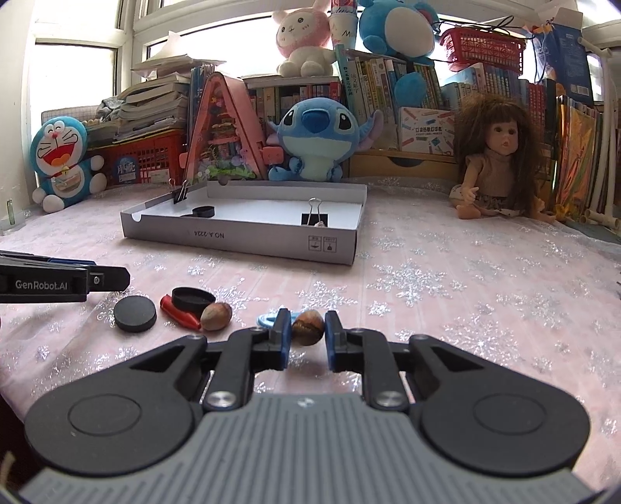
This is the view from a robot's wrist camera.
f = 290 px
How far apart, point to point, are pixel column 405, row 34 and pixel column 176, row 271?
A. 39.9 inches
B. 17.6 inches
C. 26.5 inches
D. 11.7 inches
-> C.
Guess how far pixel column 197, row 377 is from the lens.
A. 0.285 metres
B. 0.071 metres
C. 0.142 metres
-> B.
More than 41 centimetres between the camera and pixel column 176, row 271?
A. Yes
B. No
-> B.
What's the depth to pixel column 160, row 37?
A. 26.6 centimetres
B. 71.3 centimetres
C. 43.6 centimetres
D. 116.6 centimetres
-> B.
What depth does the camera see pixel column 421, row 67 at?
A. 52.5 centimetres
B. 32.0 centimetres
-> A.
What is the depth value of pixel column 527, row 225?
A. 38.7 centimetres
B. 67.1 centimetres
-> A.
